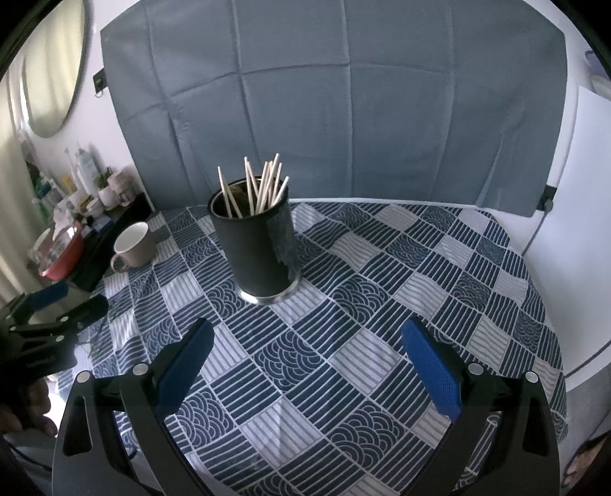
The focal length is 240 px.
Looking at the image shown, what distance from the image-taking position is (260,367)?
291mm

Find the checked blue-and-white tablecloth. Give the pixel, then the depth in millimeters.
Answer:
(343, 343), 308 millimeters

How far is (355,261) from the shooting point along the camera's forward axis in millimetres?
416

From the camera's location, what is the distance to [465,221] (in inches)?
18.33

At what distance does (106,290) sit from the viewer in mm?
401

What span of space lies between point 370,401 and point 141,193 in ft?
2.497

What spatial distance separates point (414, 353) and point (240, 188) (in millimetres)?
311

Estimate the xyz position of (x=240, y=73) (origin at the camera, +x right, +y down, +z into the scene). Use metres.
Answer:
(-0.127, -0.352, 0.345)

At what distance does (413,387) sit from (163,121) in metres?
0.710

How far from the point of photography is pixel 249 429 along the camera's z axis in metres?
0.228

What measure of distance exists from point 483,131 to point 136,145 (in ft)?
2.806

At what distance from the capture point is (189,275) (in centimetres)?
42.2

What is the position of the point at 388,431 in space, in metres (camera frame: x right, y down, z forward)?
(0.101, 0.217, 0.213)

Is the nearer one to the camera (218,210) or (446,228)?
(218,210)

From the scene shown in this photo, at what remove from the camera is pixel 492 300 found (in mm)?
317

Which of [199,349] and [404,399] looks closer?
[199,349]

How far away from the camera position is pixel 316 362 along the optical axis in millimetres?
292

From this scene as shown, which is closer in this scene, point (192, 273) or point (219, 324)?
point (219, 324)
